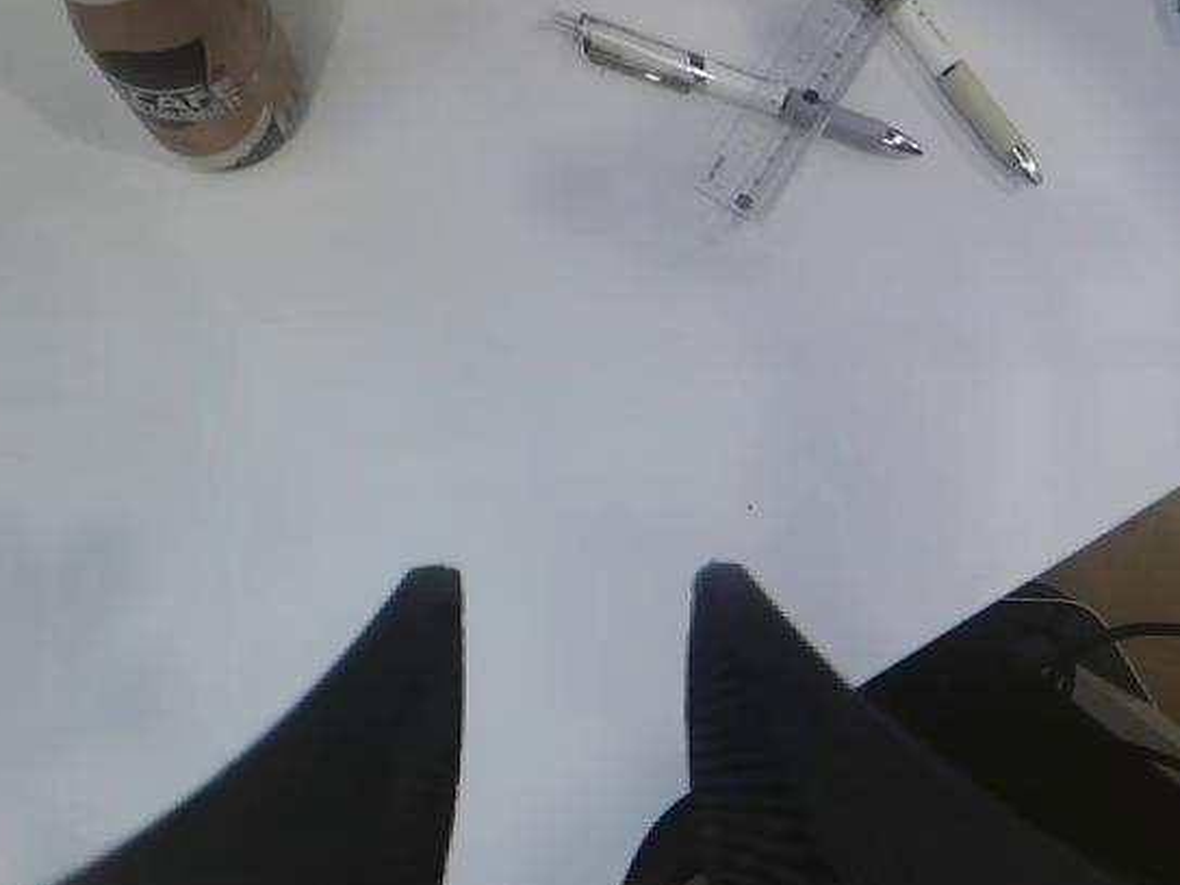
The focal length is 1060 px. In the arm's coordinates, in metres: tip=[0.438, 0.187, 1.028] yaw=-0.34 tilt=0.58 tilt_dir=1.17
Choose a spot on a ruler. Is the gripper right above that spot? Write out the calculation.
Ruler: at (755, 157)
Where the gripper would land: (537, 608)
Error right in the image ≈ 0.081 m
Error up in the image ≈ 0.167 m
Image right, in the arm's axes = (cos(yaw), sin(yaw)) = (cos(-0.34), sin(-0.34)) = (0.943, -0.333)
Image up, in the arm's axes = (-sin(yaw), cos(yaw)) = (0.333, 0.943)
Move = error right × image right + error up × image up = 0.081 × (0.943, -0.333) + 0.167 × (0.333, 0.943) = (0.132, 0.131) m
New position = tip + move = (0.438, 0.187) + (0.132, 0.131) = (0.570, 0.318) m
Distance to move = √(0.132² + 0.131²) = 0.186 m
Lined up (within 0.02 m)? 0.186 ≥ 0.02, so no
